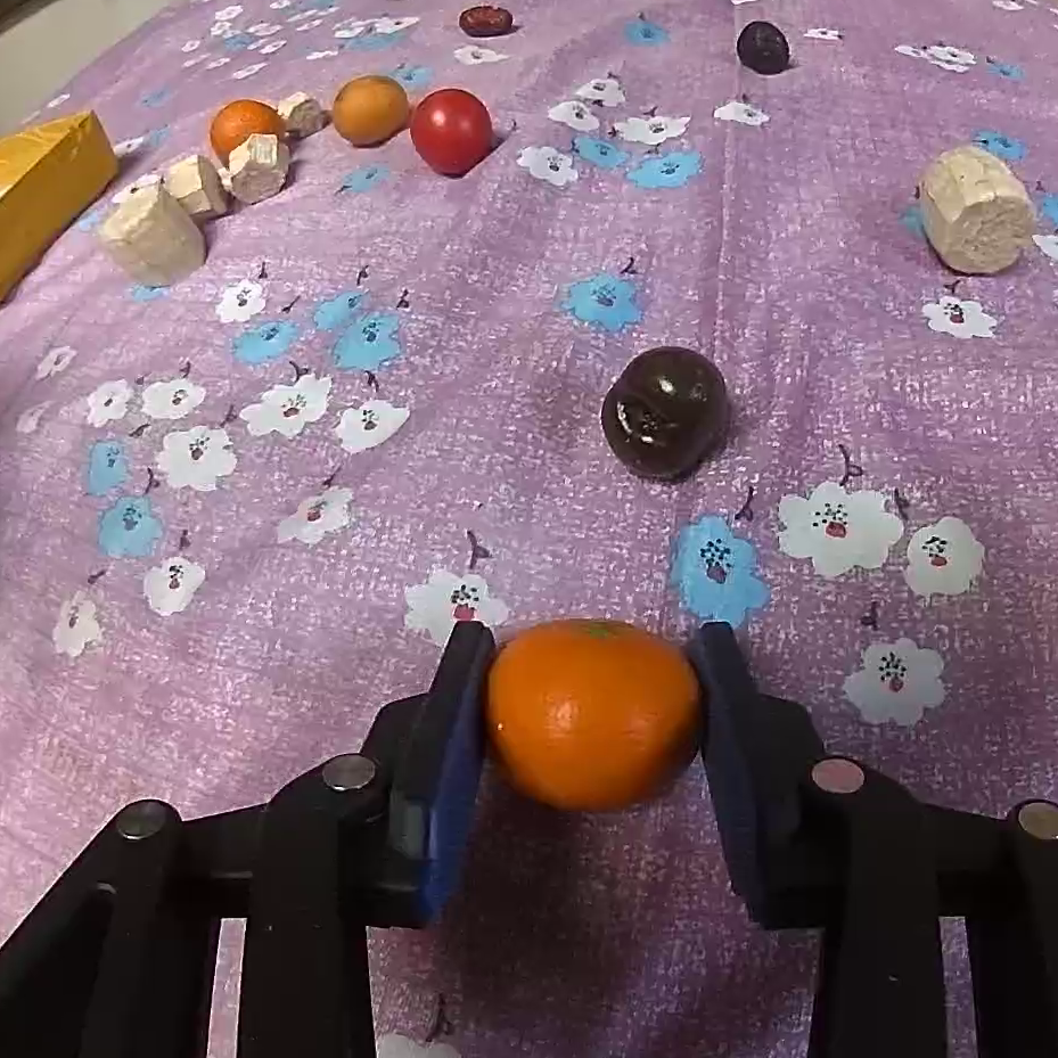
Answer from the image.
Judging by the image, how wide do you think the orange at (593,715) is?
3.2 cm
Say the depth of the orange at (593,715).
9.3 cm
